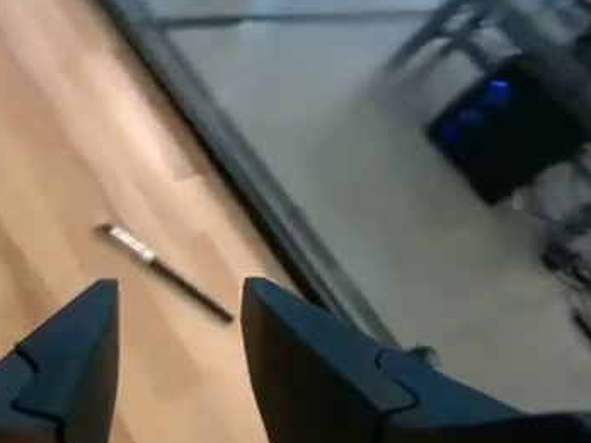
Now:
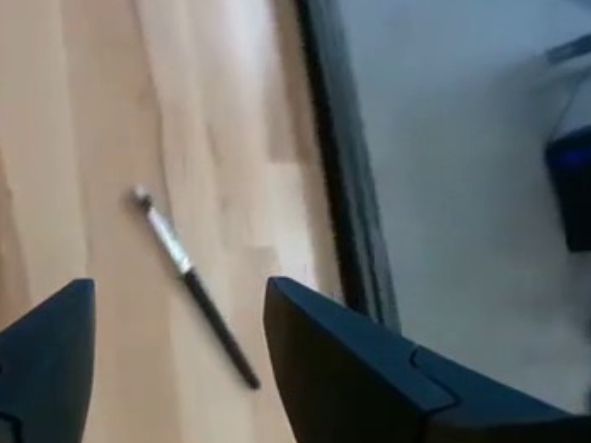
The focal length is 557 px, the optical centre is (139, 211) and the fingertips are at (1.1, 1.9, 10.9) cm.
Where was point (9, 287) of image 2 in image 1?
[42, 302]
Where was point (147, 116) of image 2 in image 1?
[90, 180]
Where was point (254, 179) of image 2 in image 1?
[172, 196]
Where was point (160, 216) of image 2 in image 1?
[119, 231]
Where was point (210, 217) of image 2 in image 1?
[153, 224]
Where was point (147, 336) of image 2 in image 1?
[140, 309]
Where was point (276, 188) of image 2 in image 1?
[189, 197]
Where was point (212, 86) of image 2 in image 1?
[123, 154]
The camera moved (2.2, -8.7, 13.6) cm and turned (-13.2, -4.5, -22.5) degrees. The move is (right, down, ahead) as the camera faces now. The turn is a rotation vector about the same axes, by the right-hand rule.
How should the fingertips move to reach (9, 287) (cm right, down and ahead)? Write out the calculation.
Match in image 1: (42, 302)
Lens distortion: small
Corrected for the turn = (42, 302) rotated by (13.2, 4.5, 22.5) degrees = (84, 141)
Shift in y = 141 - 287 = -146 px
Pixels from centre = 141 - 211 = -70 px
Depth = (focal length * move down - pixels from centre * move ahead) / shift = (557 * (-8.7) - (-70) * 13.6) / (-146) = (-4845.9 - (-952)) / (-146) = -3893.9 / (-146) = 26.7 cm
Right of the camera = (x - centre x) * depth / focal length = (9 - 139) * 26.7 / 557 = -6.2 cm
Down from the camera = (y - centre y) * depth / focal length = (287 - 211) * 26.7 / 557 = 3.6 cm
From the fingertips = (right, down, depth) - fingertips = (-6.2, 3.6, 26.7) - (1.1, 1.9, 10.9) = (-7.3, 1.7, 15.8) cm
Between the fingers? no
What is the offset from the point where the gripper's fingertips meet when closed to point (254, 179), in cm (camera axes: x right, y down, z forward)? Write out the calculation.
Match in image 1: (172, 196)
Lens distortion: small
Corrected for the turn = (172, 196) rotated by (13.2, 4.5, 22.5) degrees = (246, 90)
Shift in y = 90 - 179 = -89 px
Pixels from centre = 90 - 211 = -121 px
Depth = (focal length * move down - pixels from centre * move ahead) / shift = (557 * (-8.7) - (-121) * 13.6) / (-89) = (-4845.9 - (-1645.6)) / (-89) = -3200.3 / (-89) = 36.0 cm
Right of the camera = (x - centre x) * depth / focal length = (254 - 139) * 36.0 / 557 = 7.4 cm
Down from the camera = (y - centre y) * depth / focal length = (179 - 211) * 36.0 / 557 = -2.1 cm
From the fingertips = (right, down, depth) - fingertips = (7.4, -2.1, 36.0) - (1.1, 1.9, 10.9) = (6.3, -4.0, 25.1) cm
Between the fingers? no
